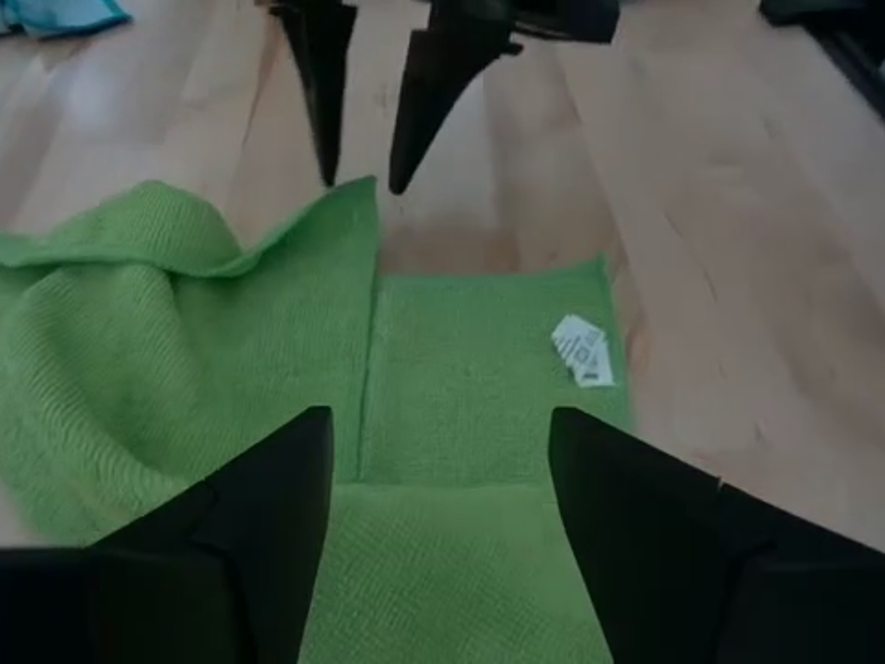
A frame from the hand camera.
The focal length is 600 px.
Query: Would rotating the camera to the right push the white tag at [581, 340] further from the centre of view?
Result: No
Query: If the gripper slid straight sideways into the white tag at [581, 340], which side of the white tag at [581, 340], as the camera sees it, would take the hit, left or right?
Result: Left
